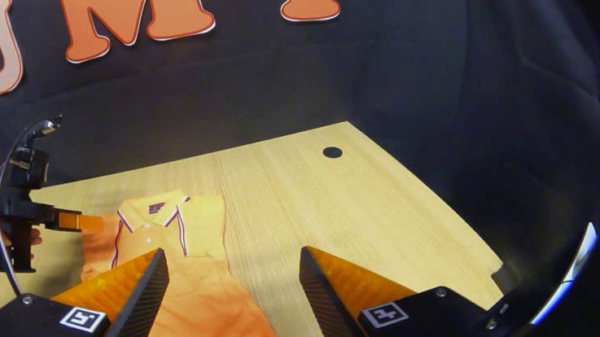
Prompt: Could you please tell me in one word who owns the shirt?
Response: Unknown

Prompt: What's the camera's distance to the point at (45,199)? (in millimeters) Digits only.
Response: 464

Prompt: From where this photo was taken, how far away is the point at (144,271)? (in millimeters) Digits only.
Response: 107

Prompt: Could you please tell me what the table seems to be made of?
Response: Pale wood, by its look

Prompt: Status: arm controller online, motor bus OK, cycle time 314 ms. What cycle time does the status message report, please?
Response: The status message reports a cycle time of 314 ms.

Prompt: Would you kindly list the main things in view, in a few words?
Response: Shirt, table, grippers, dark curtain, orange letters

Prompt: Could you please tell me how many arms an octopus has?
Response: An octopus has eight arms.

Prompt: Please determine whether the point at (111,120) is closer to the camera than the point at (187,264). (Y/N)
Response: N

Prompt: What's the camera's distance to the shirt at (201,316)? (in millimeters) Digits only.
Response: 316

